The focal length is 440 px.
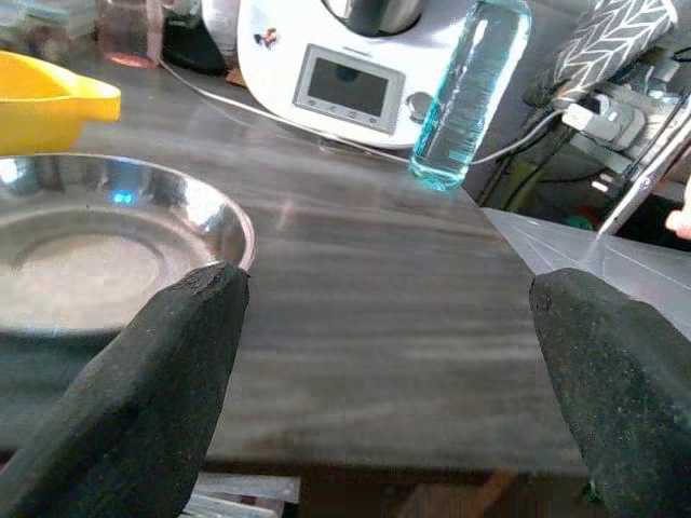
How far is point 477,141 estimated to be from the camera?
1.627ft

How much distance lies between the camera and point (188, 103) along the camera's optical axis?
1.672 feet

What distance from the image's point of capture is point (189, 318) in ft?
0.232

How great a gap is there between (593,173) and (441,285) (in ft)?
1.421

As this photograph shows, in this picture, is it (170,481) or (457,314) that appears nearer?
(170,481)

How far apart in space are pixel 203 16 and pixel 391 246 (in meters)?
0.494

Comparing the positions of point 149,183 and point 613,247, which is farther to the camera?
point 613,247

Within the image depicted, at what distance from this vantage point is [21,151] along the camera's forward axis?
10.17 inches

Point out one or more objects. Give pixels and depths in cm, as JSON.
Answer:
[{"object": "steel plate", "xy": [96, 247], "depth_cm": 23.8}]

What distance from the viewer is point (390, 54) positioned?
54.2 cm

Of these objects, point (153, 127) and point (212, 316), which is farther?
point (153, 127)

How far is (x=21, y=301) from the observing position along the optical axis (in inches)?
7.55

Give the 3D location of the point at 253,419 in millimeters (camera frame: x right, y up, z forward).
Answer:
(-40, -73, 186)

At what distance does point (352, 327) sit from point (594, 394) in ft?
0.607

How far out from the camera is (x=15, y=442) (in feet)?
0.513

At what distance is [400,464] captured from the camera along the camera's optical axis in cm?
19.6

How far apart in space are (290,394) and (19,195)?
0.597 feet

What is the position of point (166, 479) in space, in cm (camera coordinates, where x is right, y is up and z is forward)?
(-2.7, -3.5, 6.5)
